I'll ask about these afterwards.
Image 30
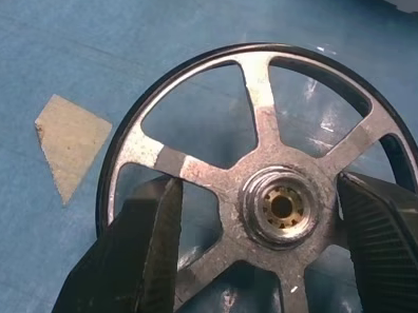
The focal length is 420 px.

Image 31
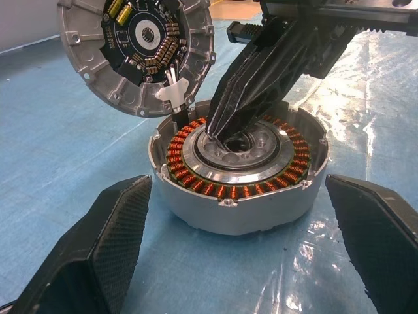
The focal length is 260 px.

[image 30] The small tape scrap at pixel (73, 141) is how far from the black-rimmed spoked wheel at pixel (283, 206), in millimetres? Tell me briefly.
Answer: ~76 millimeters
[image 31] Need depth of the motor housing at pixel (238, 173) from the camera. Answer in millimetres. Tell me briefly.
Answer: Approximately 118 millimeters.
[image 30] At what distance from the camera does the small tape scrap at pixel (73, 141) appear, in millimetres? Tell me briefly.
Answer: 139 millimeters from the camera.
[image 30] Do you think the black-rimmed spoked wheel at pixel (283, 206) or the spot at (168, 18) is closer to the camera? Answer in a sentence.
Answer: That would be the black-rimmed spoked wheel at pixel (283, 206).
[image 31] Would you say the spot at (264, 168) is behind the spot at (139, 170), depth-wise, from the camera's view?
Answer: No
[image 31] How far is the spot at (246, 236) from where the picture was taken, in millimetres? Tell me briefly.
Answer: Looks like 131 millimeters.
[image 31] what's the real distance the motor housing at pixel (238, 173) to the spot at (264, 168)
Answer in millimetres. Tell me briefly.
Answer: Around 13 millimeters.
